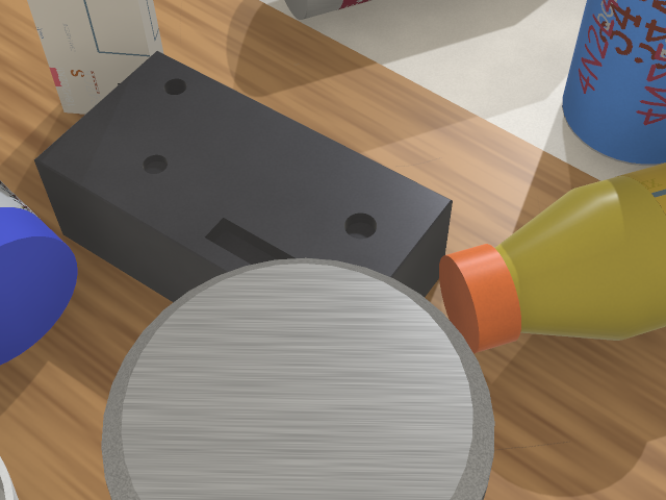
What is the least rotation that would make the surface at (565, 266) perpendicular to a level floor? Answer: 60°
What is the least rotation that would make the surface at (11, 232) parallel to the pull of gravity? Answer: 62°
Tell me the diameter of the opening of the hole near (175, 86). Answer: 0.7 cm
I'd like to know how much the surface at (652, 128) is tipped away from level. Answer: 90°
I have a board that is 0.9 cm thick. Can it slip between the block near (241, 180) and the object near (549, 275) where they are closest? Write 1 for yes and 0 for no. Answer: 0
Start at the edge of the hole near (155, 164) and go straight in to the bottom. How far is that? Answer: 0.3 cm
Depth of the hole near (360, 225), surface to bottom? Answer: 0.5 cm
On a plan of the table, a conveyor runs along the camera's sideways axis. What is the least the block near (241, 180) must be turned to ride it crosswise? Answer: 55°
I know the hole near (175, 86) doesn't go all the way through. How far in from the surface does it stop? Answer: 0.6 cm
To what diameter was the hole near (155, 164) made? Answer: 0.8 cm
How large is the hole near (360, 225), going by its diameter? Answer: 1.0 cm
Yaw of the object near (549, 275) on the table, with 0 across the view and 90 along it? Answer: 18°
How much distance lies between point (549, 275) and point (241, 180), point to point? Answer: 9.5 cm
